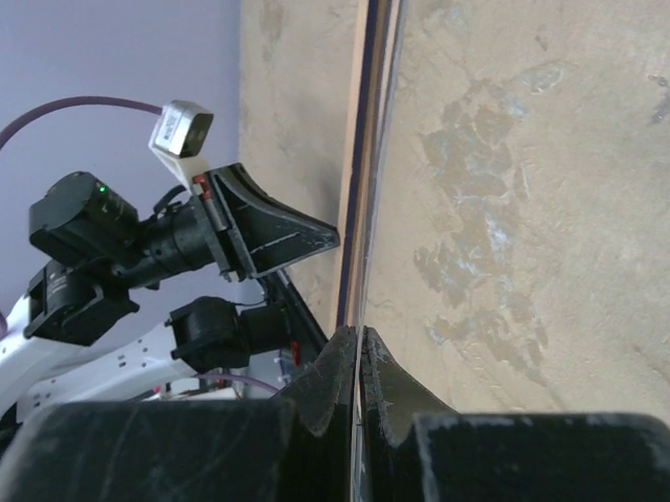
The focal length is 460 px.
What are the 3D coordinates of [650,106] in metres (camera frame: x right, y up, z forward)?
(0.127, 0.058, 0.174)

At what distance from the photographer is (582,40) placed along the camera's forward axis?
197 millimetres

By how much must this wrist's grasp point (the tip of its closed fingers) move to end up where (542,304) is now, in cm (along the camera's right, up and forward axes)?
(10.4, -0.1, 8.9)

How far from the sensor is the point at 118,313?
42.8 cm

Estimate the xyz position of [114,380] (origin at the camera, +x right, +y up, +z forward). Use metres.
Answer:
(-0.251, -0.148, 0.532)

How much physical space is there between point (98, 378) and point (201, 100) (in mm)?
424

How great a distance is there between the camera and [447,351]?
31.9cm

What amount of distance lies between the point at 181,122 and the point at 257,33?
0.30m

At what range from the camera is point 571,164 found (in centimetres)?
21.0

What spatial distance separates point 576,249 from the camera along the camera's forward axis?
0.21 m

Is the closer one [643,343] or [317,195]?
[643,343]

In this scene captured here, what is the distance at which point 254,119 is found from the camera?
670mm

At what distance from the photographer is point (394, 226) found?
36.1cm

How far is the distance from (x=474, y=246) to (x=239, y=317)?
39.1cm

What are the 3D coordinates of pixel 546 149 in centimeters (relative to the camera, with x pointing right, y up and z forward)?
(10.6, 5.1, 22.1)

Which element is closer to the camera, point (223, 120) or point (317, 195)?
point (317, 195)

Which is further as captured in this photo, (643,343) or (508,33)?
(508,33)

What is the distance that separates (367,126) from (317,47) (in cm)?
13.7

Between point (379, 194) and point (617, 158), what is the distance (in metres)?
0.20

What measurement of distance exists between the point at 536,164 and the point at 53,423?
23.8 centimetres

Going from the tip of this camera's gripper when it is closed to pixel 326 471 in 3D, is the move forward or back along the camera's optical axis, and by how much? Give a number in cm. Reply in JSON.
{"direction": "back", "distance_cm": 9.8}

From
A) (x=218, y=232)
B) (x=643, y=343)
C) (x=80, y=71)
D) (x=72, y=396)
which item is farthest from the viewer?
(x=80, y=71)

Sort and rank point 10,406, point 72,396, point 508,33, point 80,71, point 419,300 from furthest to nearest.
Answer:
1. point 80,71
2. point 72,396
3. point 10,406
4. point 419,300
5. point 508,33

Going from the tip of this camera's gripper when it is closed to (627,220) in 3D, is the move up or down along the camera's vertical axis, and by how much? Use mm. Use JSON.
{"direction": "up", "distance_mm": 42}

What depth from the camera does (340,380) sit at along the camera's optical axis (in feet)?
0.31

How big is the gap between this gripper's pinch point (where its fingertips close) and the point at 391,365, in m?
0.05

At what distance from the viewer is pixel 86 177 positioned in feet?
1.23
